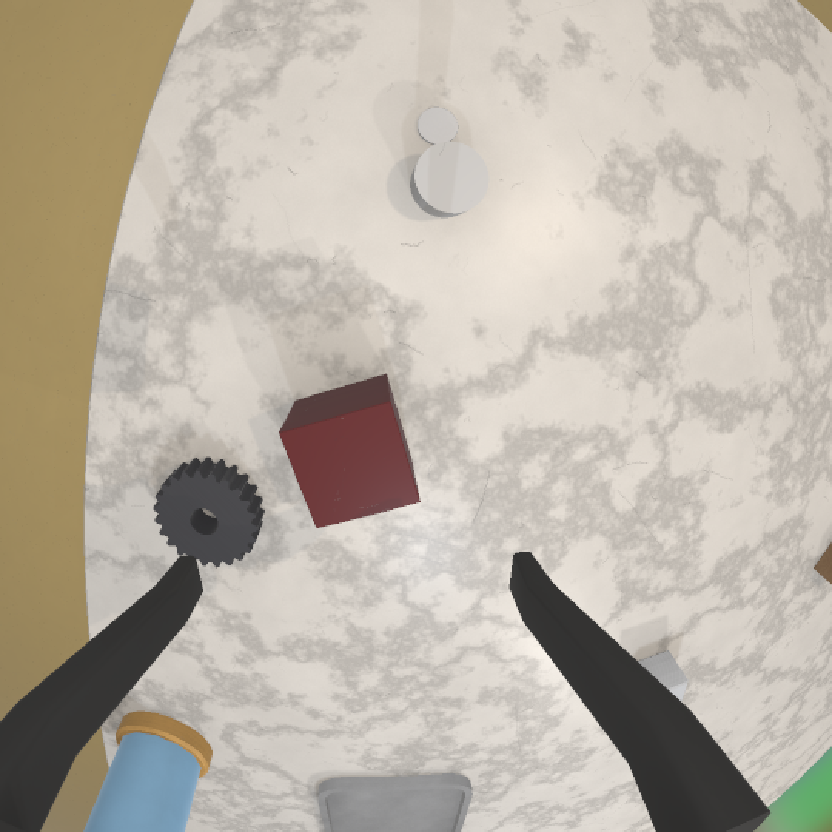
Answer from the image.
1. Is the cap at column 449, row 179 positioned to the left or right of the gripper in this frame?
right
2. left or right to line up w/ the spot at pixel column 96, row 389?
left
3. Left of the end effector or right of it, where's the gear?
left
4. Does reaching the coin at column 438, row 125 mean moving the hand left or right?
right
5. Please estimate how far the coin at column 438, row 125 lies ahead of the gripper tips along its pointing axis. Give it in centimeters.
11.5 cm
